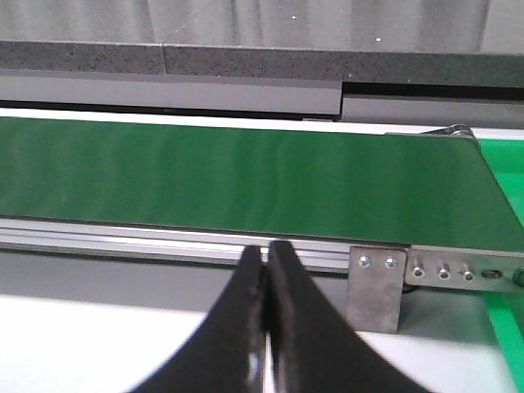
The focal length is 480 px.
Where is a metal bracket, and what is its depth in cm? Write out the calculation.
Pixel: (376, 266)
Edges: (348, 286), (401, 290)
Size in pixels = √((401 - 348)² + (290 - 286)²) = 53 px
Physical size ≈ 3.3 cm
Depth = focal length · physical size / size in pixels = 480 · 3.3 / 53 = 29.9 cm
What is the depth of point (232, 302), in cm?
8.5
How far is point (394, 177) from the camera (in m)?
0.36
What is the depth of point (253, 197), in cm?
33.9
